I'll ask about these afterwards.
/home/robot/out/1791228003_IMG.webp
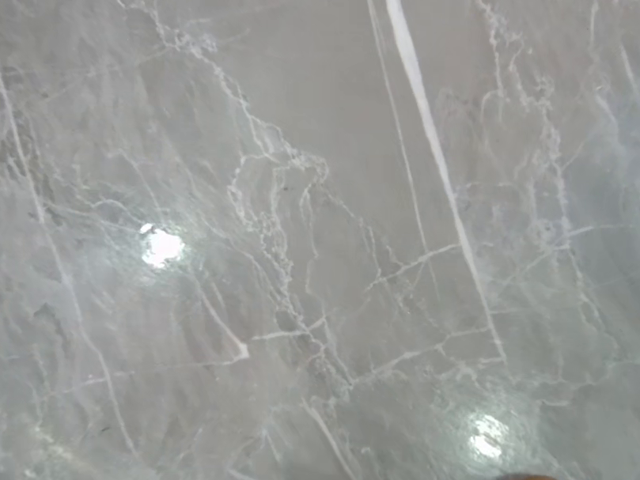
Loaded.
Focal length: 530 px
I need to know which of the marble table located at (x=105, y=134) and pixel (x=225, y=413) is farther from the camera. The marble table located at (x=105, y=134).
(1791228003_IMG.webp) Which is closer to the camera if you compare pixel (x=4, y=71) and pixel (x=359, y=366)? Pixel (x=359, y=366).
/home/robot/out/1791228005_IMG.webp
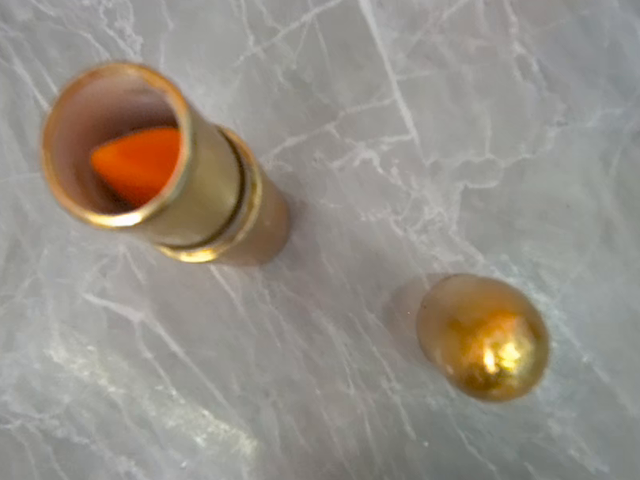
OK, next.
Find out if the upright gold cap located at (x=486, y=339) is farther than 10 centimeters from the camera Nope.
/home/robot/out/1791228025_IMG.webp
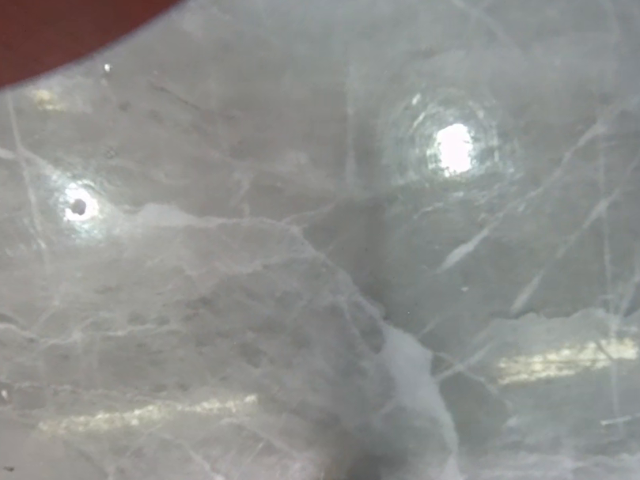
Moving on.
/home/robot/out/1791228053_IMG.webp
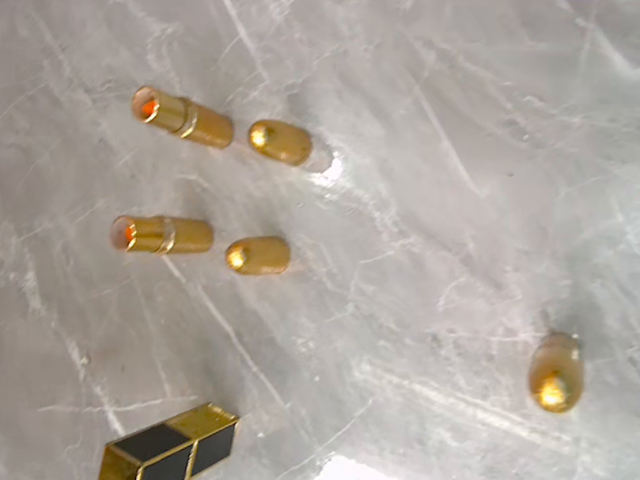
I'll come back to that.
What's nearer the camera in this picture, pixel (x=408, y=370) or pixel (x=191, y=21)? Pixel (x=408, y=370).
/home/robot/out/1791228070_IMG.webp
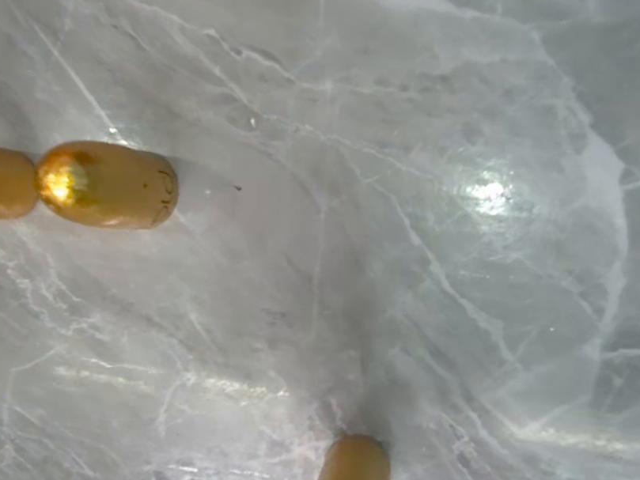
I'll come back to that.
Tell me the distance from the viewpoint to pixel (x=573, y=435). 13.3 centimeters.
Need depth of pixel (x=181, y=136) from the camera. 14.6 centimeters.
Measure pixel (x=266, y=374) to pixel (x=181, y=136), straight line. 6.4 centimeters.
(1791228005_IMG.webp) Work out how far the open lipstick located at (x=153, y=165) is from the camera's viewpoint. 5.8 centimeters.
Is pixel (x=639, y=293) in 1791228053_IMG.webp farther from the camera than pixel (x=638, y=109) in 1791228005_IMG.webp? Yep.
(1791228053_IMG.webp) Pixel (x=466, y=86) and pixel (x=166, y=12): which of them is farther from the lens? Pixel (x=166, y=12).
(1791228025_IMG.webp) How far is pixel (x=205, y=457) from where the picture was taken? 11.9 centimeters.
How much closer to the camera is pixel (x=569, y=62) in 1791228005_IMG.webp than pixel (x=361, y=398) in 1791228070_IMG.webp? 3.1 centimeters.
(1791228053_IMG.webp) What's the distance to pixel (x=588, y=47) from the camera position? 22.5 centimeters.
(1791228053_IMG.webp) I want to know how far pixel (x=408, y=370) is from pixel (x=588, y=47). 15.8 centimeters.
